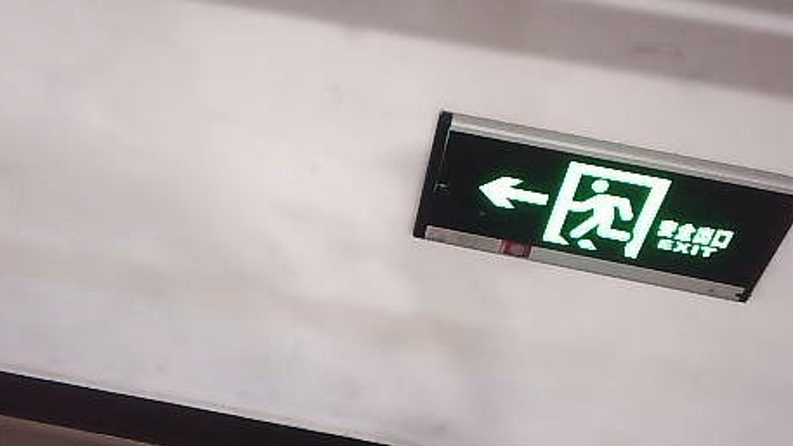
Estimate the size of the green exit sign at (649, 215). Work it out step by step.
Physical span ≈ 36.8 cm
Edges: (428, 172), (780, 241)
Apparent span = √((780 − 428)² + (241 − 172)²) = 359 px
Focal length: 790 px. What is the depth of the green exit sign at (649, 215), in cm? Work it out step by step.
Distance from the camera = focal length × physical span / apparent span = 790 × 36.8 / 359 = 81.0 cm
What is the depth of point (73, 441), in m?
1.186
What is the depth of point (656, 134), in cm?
76.6
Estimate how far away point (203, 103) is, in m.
0.824
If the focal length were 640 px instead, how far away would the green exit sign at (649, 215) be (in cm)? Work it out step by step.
Distance from the camera = focal length × physical span / apparent span = 640 × 36.8 / 359 = 65.6 cm
